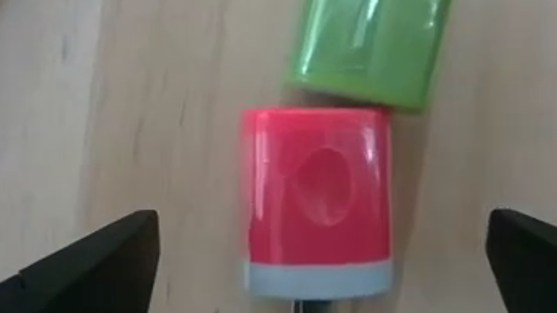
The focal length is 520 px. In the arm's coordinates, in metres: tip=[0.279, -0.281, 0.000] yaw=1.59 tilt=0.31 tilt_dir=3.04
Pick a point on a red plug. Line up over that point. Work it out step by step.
Red plug: at (314, 221)
Going straight down, the gripper lands at: (328, 228)
Offset right in the picture ≈ -0.004 m
Offset up in the picture ≈ 0.005 m
Picture right, in the arm's axes = (cos(yaw), sin(yaw)) = (cos(1.59), sin(1.59)) = (-0.019, 1.000)
Picture up, in the arm's axes = (-sin(yaw), cos(yaw)) = (-1.000, -0.019)
Move = offset right × picture right + offset up × picture up = -0.004 × (-0.019, 1.000) + 0.005 × (-1.000, -0.019) = (-0.005, -0.004) m
New position = tip + move = (0.279, -0.281) + (-0.005, -0.004) = (0.274, -0.285) m
Distance to move = √((-0.005)² + (-0.004)²) = 0.006 m
Lined up before moving (within 0.02 m)? 0.006 < 0.02, so yes
